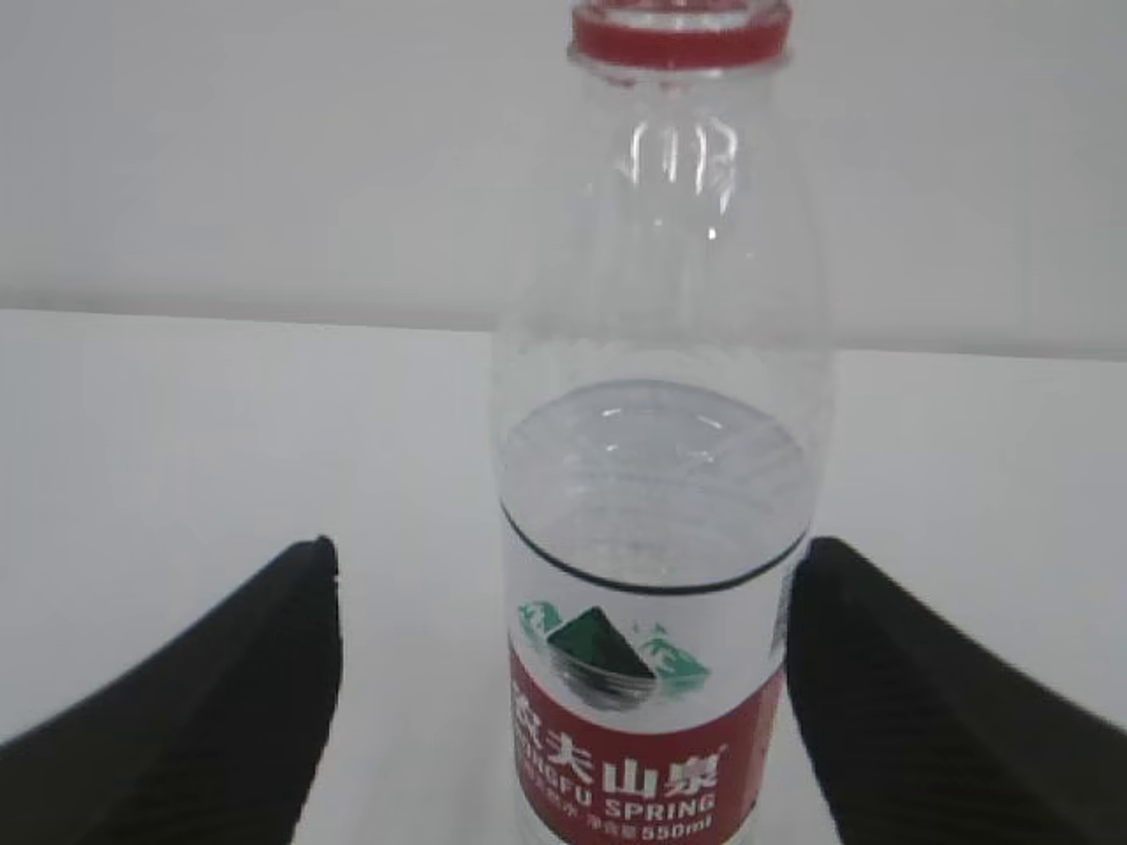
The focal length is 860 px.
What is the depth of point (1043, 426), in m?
0.379
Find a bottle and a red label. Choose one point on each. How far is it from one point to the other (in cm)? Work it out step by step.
Bottle: at (640, 703), depth ≈ 16.1 cm
Red label: at (604, 787), depth ≈ 18.0 cm
Gap across the image ≈ 2.5 cm
Depth gap = 18.0 - 16.1 = 1.9 cm
Straight-line distance = sqrt(gap across the image^2 + depth gap^2) = sqrt(2.5^2 + 1.9^2) = 3.1 cm
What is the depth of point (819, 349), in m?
0.436
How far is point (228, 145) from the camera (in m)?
0.421
